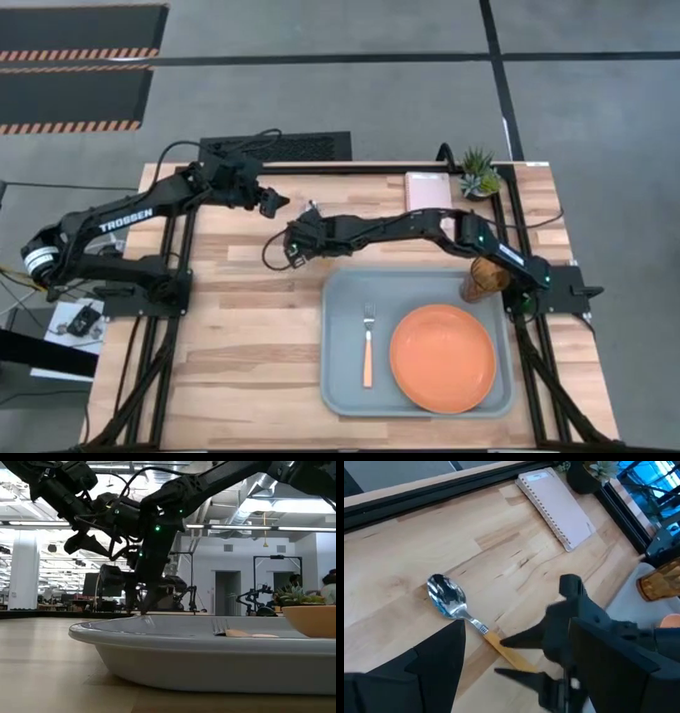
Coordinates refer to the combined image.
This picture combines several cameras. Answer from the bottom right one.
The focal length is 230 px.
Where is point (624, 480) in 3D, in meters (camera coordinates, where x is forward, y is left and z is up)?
(2.626, -1.252, 1.197)

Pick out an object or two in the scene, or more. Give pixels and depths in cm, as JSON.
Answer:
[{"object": "spoon", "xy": [456, 604], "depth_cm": 28.6}]

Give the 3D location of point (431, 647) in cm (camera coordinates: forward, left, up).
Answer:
(7.3, 2.7, -2.0)

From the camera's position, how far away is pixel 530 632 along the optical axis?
0.851 feet

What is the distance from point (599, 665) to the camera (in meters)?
0.082

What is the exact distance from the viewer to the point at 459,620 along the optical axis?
10.7 centimetres

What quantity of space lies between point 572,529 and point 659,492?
9.784ft

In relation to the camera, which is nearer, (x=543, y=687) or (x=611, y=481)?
(x=543, y=687)

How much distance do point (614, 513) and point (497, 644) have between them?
509mm

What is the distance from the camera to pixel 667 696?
55mm

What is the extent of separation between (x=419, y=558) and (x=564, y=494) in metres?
0.371

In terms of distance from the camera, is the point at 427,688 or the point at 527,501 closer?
the point at 427,688

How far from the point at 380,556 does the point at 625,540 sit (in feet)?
1.909

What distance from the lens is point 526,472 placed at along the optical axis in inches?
18.75

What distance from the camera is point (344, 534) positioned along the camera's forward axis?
24.9 cm

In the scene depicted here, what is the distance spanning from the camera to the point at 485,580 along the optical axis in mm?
332

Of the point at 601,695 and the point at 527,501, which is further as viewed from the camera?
the point at 527,501

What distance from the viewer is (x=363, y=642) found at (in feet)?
0.728
